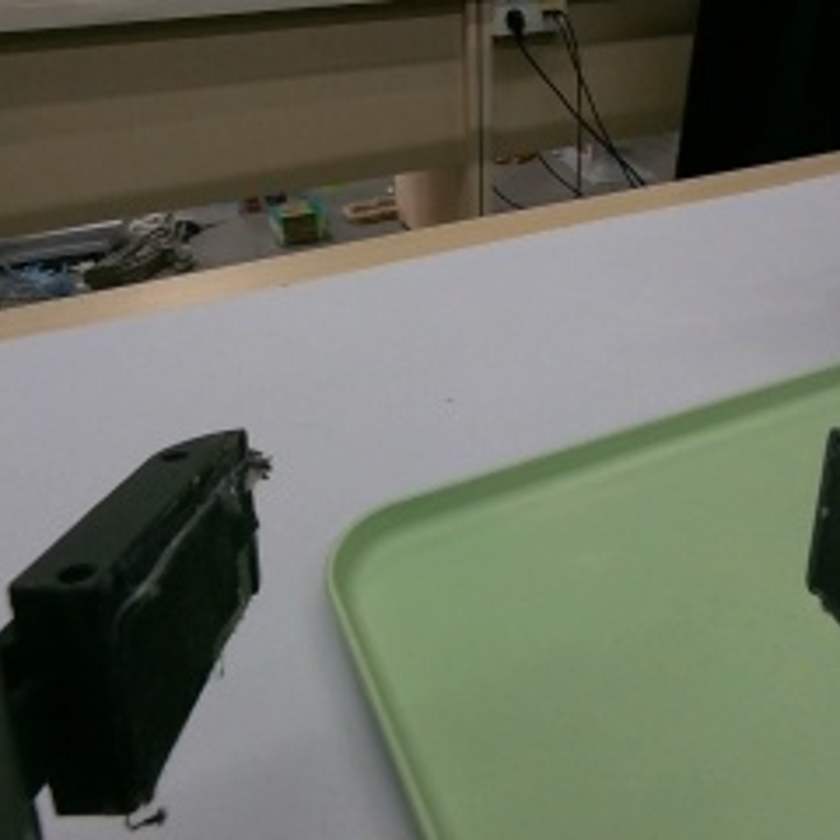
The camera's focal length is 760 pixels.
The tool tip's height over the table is 0.127 m.
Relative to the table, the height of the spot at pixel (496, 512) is 0.000 m.
